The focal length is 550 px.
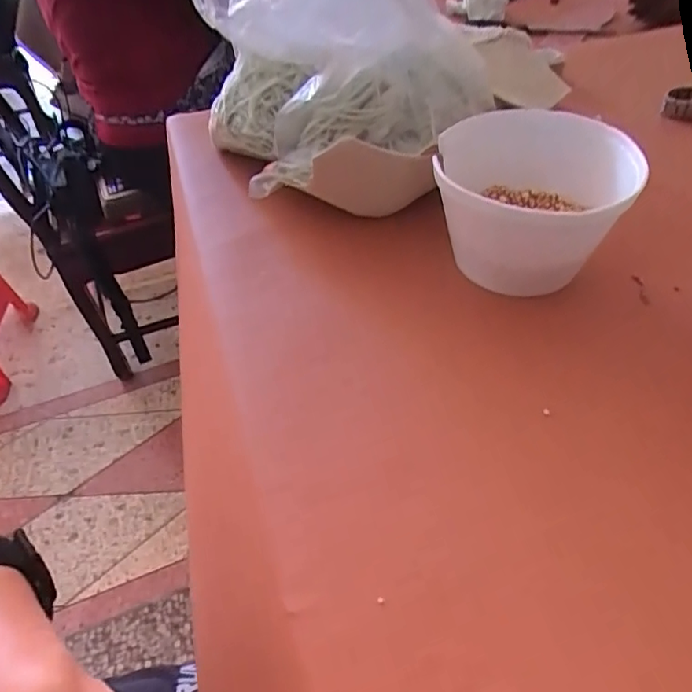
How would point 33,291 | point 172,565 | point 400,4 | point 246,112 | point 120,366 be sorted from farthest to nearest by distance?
point 33,291 → point 120,366 → point 172,565 → point 246,112 → point 400,4

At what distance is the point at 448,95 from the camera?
0.42 metres

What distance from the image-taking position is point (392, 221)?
0.44m

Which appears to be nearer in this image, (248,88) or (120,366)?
(248,88)

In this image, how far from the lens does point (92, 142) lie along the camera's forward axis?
1017 mm

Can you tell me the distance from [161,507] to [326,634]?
2.415 feet

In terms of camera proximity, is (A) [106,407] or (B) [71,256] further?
(A) [106,407]

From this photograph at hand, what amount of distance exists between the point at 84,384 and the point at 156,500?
0.40 m

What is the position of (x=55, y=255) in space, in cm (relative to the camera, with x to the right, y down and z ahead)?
(-56.7, -17.6, 108.1)

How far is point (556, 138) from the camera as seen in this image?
1.256 ft

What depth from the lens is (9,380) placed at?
1334 mm

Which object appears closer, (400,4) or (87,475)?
(400,4)

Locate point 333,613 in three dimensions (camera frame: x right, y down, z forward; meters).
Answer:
(-0.010, 0.227, 0.470)

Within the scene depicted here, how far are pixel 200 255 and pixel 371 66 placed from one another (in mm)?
199

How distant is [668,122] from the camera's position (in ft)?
1.77

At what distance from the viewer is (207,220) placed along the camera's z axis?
1.463ft

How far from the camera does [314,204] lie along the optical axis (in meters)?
0.44

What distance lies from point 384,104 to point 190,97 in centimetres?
66.9

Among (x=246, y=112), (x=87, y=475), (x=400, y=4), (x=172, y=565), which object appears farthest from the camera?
(x=87, y=475)

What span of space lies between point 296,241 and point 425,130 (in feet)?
0.43

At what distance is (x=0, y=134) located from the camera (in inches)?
41.12

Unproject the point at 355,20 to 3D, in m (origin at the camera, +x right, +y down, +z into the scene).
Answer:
(0.010, -0.319, 0.544)

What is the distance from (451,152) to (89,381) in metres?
1.20
